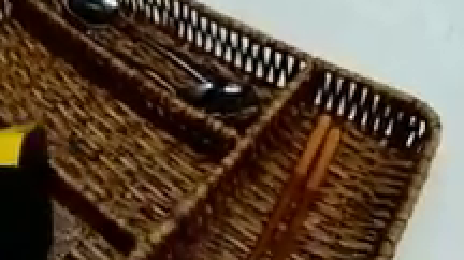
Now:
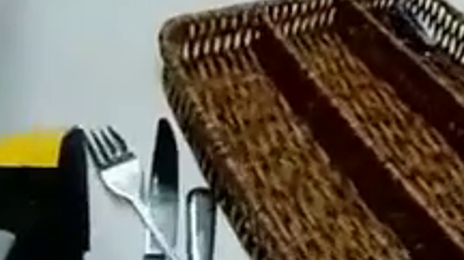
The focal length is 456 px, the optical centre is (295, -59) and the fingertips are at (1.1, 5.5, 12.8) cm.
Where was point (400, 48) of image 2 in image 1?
[58, 22]
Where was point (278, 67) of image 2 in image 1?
out of view
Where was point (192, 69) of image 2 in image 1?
out of view
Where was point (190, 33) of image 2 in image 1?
out of view
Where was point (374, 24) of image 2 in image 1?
[33, 3]
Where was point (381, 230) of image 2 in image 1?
[72, 222]
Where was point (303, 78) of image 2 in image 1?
out of view
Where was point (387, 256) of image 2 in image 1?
[85, 249]
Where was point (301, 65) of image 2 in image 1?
out of view
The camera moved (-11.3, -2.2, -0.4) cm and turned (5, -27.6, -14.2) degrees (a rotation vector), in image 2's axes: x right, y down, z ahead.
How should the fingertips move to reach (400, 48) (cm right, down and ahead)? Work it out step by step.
Match in image 1: (58, 22)
Lens distortion: too large to triangulate
Estimated depth ≈ 34.4 cm
Right of the camera ≈ 8.3 cm
Down from the camera ≈ 8.4 cm
From the fingertips = (right, down, depth) − fingertips = (8.3, 8.4, 34.4) − (1.1, 5.5, 12.8) = (7.2, 2.9, 21.6) cm
Is that point where the fingertips would close? no
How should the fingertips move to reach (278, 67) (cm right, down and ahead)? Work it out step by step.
Match in image 1: out of view, so can't triangulate
Estimated depth ≈ 33.7 cm
Right of the camera ≈ -1.3 cm
Down from the camera ≈ 9.6 cm
From the fingertips = (right, down, depth) − fingertips = (-1.3, 9.6, 33.7) − (1.1, 5.5, 12.8) = (-2.4, 4.1, 20.9) cm
Is that point where the fingertips would close? no
